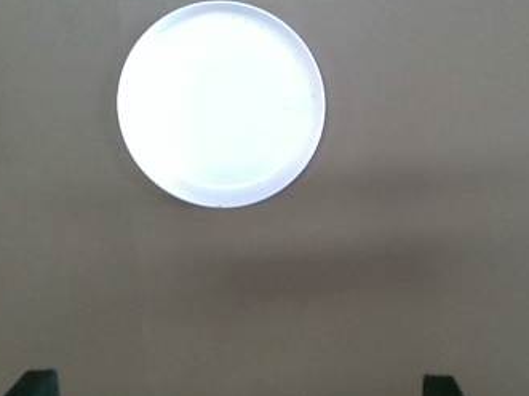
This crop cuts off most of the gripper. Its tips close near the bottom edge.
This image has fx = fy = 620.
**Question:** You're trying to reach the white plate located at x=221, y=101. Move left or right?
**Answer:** left

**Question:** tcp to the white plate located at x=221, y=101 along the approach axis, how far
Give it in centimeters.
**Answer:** 41.6

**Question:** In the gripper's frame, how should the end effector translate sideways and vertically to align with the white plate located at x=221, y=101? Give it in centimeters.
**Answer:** 4.5 to the left, then 6.9 up

